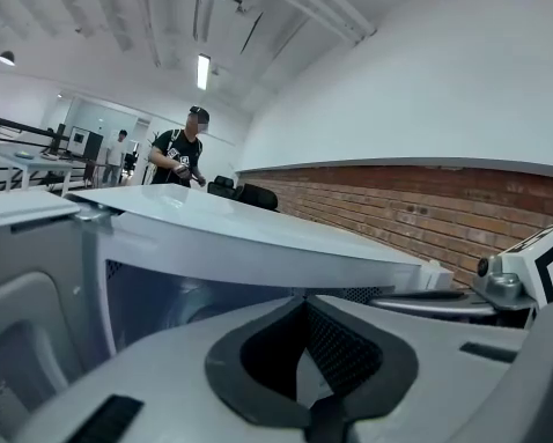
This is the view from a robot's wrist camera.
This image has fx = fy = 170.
Query: Pixel (174, 307) nearer to the lens than pixel (242, 141)? True or false?
Result: true
Query: From where this photo was taken, how far away is pixel (260, 231), in centimetres? Leave out the unit.
Result: 13.6
Query: the camera and pixel (319, 174) more than 190 cm apart? True or false?
Result: false
Query: Pixel (315, 127) and pixel (399, 123): which is further from the camera?
Result: pixel (315, 127)
Query: What distance separates pixel (148, 265) from the camera, in centimetres? Leave out the unit.
Result: 9.5
Query: Distance from pixel (148, 265) to pixel (399, 123), in centimetres? Leave out the unit.
Result: 111.0
